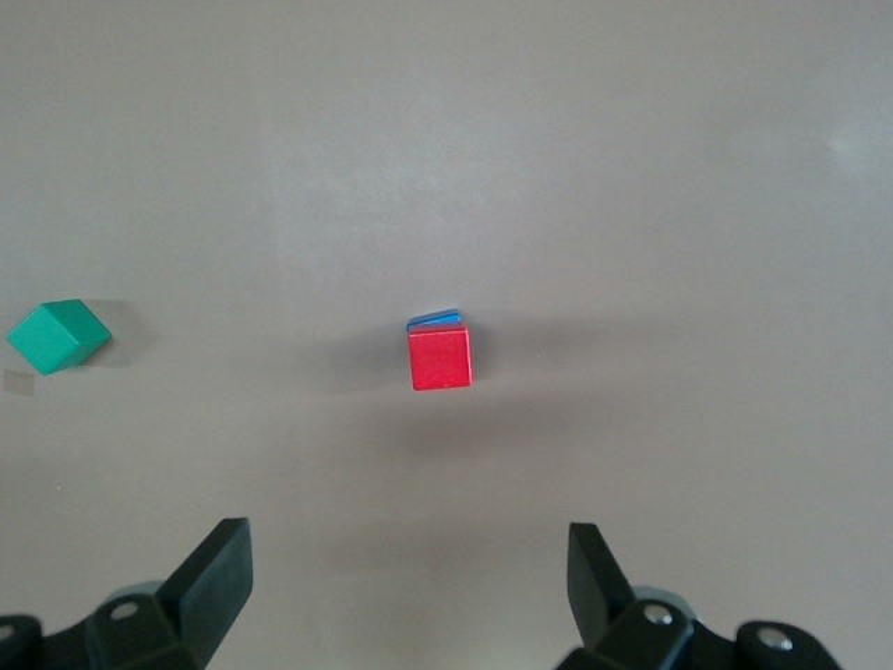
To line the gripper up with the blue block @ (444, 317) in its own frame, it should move 0.9 cm right and 3.9 cm up.
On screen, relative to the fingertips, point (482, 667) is lower.
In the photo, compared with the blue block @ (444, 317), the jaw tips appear lower.
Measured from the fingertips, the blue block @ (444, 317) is 34.3 cm away.
